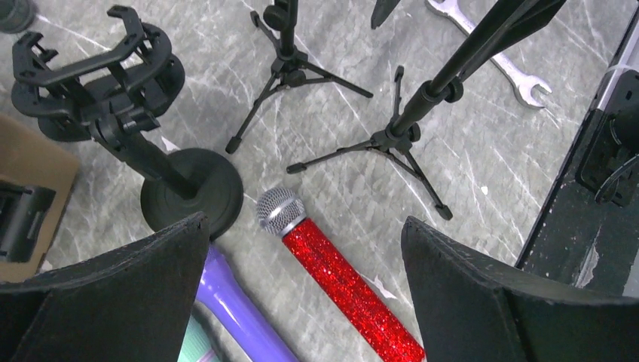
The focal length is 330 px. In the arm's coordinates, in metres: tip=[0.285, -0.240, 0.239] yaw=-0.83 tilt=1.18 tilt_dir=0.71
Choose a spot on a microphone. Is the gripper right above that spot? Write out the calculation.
Microphone: at (282, 219)
Where the gripper would land: (298, 254)
Offset right in the picture ~ -0.017 m
Offset up in the picture ~ 0.033 m
Picture right, in the arm's axes = (cos(yaw), sin(yaw)) = (cos(-0.83), sin(-0.83)) = (0.675, -0.738)
Picture up, in the arm's axes = (-sin(yaw), cos(yaw)) = (0.738, 0.675)
Move = offset right * picture right + offset up * picture up = -0.017 * (0.675, -0.738) + 0.033 * (0.738, 0.675) = (0.013, 0.035) m
Goal = tip + move = (0.285, -0.240) + (0.013, 0.035) = (0.298, -0.205) m
Length of the move = sqrt(0.013**2 + 0.035**2) = 0.037 m
Lined up (within 0.02 m)? 0.037 >= 0.02, so no
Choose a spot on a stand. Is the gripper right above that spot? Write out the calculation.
Stand: at (291, 62)
Where the gripper would land: (298, 254)
Offset right in the picture ~ -0.014 m
Offset up in the picture ~ 0.195 m
Picture right, in the arm's axes = (cos(yaw), sin(yaw)) = (cos(-0.83), sin(-0.83)) = (0.675, -0.738)
Picture up, in the arm's axes = (-sin(yaw), cos(yaw)) = (0.738, 0.675)
Move = offset right * picture right + offset up * picture up = -0.014 * (0.675, -0.738) + 0.195 * (0.738, 0.675) = (0.134, 0.142) m
Goal = tip + move = (0.285, -0.240) + (0.134, 0.142) = (0.419, -0.098) m
Length of the move = sqrt(0.134**2 + 0.142**2) = 0.195 m
Lined up (within 0.02 m)? 0.195 >= 0.02, so no
